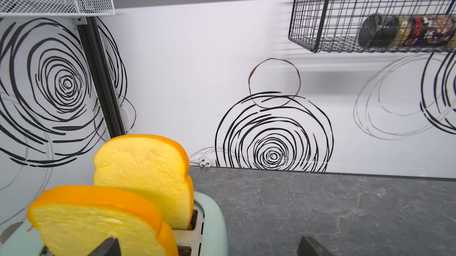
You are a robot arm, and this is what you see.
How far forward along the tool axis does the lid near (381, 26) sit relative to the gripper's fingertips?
21.3 cm
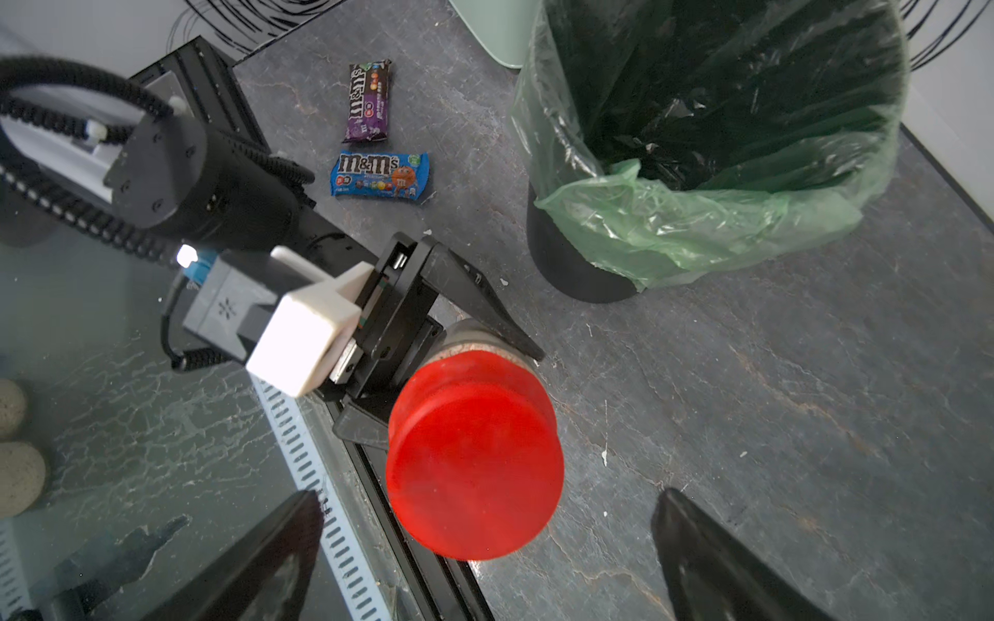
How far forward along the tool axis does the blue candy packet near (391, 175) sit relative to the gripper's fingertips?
41.0 cm
